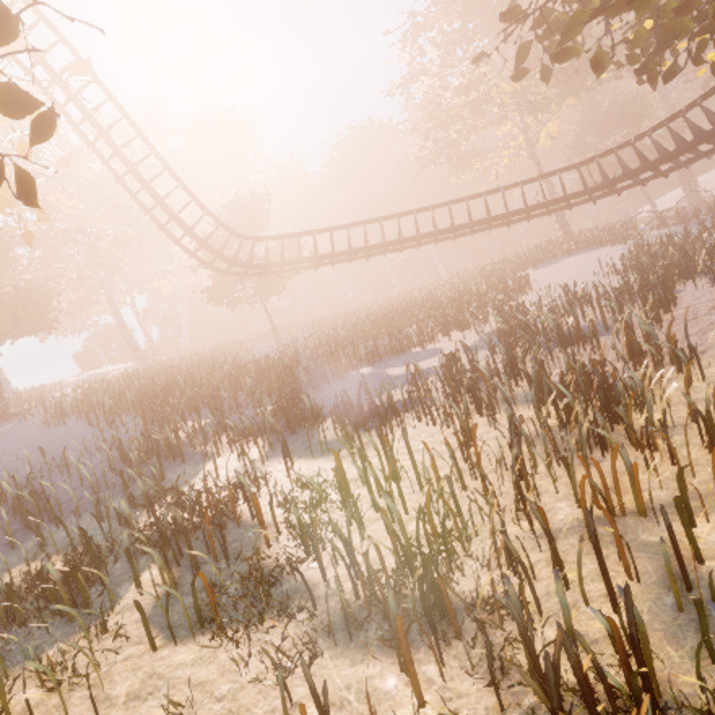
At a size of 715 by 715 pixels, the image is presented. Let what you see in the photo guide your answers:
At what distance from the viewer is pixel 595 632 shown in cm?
590

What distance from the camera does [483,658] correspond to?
19.5 ft

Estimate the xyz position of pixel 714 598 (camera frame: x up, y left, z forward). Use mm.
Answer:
(-2296, -3413, 5633)

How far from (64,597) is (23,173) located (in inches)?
289

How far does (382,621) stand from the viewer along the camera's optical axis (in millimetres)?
6883

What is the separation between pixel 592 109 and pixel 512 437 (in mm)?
53183

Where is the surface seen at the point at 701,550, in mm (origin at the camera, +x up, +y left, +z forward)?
(-2175, -3921, 6648)

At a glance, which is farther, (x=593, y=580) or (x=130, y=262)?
(x=130, y=262)

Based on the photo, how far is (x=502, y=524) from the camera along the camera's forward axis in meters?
7.01

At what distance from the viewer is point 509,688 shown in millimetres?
5507

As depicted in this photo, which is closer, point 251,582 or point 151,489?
point 251,582

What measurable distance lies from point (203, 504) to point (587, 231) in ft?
146

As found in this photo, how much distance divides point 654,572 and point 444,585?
2.45 meters

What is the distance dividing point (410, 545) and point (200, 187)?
5563cm

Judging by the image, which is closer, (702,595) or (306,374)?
(702,595)

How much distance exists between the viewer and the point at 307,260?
26.0m

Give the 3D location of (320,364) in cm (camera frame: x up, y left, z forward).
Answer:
(-20, 154, 2061)

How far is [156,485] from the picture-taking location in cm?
1322

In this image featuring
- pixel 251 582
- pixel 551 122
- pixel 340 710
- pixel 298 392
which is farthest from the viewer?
pixel 551 122

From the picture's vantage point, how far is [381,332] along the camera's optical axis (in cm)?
3031

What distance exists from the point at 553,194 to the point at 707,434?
3951 centimetres

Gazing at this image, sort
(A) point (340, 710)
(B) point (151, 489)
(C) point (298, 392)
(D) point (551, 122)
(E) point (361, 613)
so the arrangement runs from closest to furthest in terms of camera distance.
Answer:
(A) point (340, 710)
(E) point (361, 613)
(B) point (151, 489)
(C) point (298, 392)
(D) point (551, 122)

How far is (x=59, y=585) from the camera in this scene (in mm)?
8337
